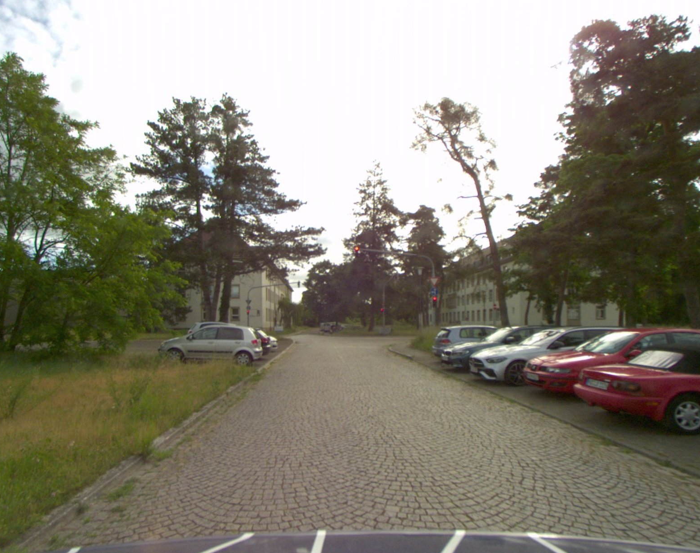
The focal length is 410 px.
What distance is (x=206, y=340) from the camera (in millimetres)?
15556

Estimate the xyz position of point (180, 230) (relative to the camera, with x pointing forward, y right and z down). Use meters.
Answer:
(29.58, -12.32, -3.24)

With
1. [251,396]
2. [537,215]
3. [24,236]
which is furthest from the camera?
[537,215]

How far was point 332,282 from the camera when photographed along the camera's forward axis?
232 ft

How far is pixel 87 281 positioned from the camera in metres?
13.9

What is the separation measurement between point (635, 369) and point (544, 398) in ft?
9.14

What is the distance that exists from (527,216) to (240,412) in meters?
40.6

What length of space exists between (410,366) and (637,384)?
10520 mm

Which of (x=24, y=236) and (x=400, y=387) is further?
(x=24, y=236)

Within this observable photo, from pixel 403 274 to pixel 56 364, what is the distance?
42.2m

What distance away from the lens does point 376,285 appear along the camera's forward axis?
2399 inches

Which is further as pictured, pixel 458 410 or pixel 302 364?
pixel 302 364

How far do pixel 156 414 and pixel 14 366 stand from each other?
7.84m

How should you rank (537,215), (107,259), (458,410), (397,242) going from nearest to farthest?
(458,410), (107,259), (537,215), (397,242)

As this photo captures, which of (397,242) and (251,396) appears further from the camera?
(397,242)

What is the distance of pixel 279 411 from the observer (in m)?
7.53

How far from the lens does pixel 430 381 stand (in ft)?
39.4

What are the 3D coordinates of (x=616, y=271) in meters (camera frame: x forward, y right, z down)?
(15.69, 9.59, -0.08)

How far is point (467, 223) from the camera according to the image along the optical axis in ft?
120

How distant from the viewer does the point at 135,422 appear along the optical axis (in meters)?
5.53

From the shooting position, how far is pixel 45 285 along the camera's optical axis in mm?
11309

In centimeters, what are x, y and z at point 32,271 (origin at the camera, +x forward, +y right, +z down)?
(1072, -866, -14)

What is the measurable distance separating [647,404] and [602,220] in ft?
42.0
